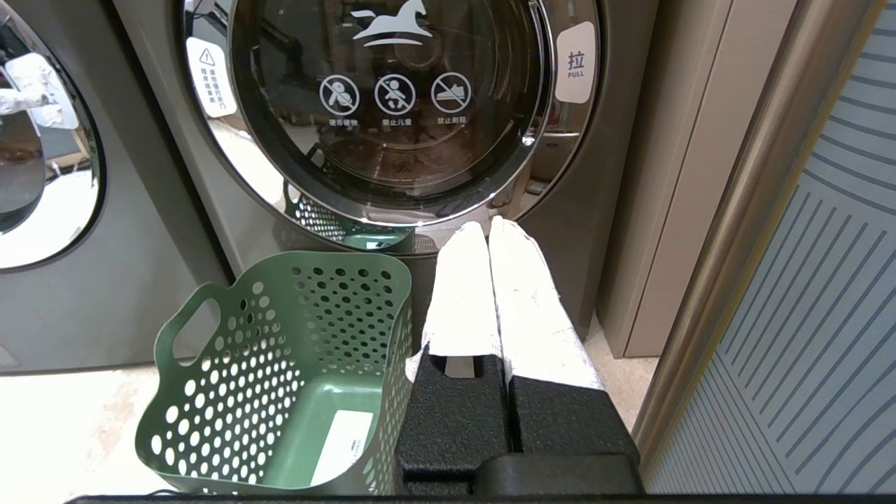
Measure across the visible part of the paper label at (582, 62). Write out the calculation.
Real size: about 5.2 cm
Opposite edges: (557, 61), (597, 63)
Size in the image = sqrt((597 - 557)^2 + (63 - 61)^2) = 40 px
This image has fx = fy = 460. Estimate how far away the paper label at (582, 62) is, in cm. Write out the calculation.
Depth = focal length * real size / size in the image = 460 * 5.2 / 40 = 59.8 cm
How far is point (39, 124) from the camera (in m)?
0.637
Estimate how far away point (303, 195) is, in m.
0.687
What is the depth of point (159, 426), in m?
0.543
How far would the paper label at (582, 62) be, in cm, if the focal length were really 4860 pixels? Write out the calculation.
Depth = focal length * real size / size in the image = 4860 * 5.2 / 40 = 631.8 cm
